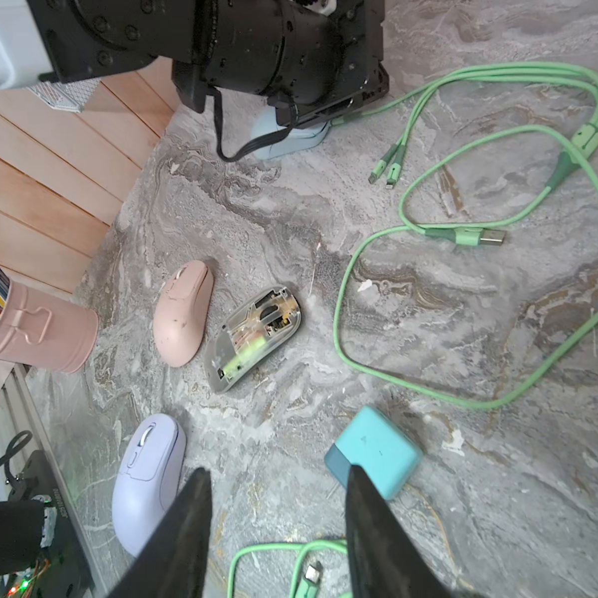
Prompt: Would the pink pencil cup at (x=45, y=331) remain out ahead of the end effector after it moves 51 cm forward? (Y/N)
Response: N

Prompt: What's the depth of the pink mouse at (x=185, y=300) in this frame? (Unit: centimeters)
Response: 34.2 cm from the camera.

Prompt: Going 18 cm along the direction the fingers point: short of the teal charger at (x=371, y=445) still? (Y/N)
Response: N

Prompt: Exercise: find the lateral displacement from the fingertips to the pink mouse at (x=185, y=300). (Unit: centimeters)
Response: Something like 10.0 cm left.

Prompt: Before grasping the pink pencil cup at (x=45, y=331), does the gripper need to go left? (Y/N)
Response: Y

Prompt: Which way, and how far, should the hand shift sideways to be centered on the teal charger at (x=371, y=445)? (Unit: centimeters)
Response: Something like 5.3 cm right.

